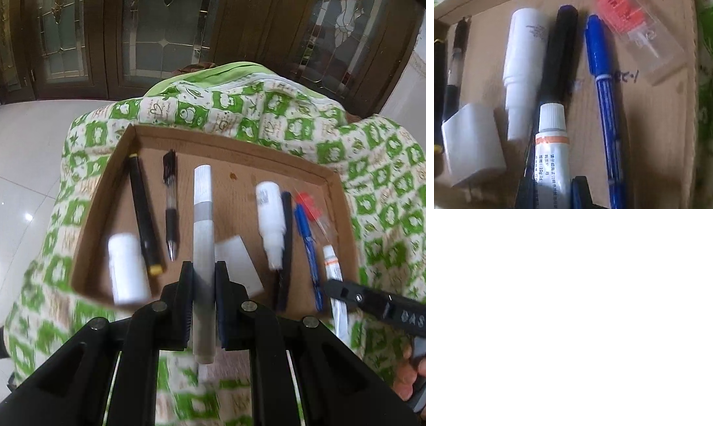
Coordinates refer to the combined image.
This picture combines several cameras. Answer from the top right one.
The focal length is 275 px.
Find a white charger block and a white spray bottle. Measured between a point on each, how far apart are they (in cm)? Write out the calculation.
White charger block: at (473, 143), depth ≈ 19.4 cm
White spray bottle: at (524, 65), depth ≈ 18.3 cm
Offset in the image plane ≈ 6.6 cm
Depth offset = 19.4 - 18.3 = 1.1 cm
Total distance = √(offset in the image plane² + depth offset²) = √(6.6² + 1.1²) = 6.7 cm
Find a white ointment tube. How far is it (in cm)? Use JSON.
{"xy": [552, 154], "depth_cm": 11.6}
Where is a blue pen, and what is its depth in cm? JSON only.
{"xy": [607, 100], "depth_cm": 15.8}
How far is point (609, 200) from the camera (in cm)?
15.3
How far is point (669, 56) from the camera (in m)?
0.149
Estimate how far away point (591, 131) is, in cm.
17.0
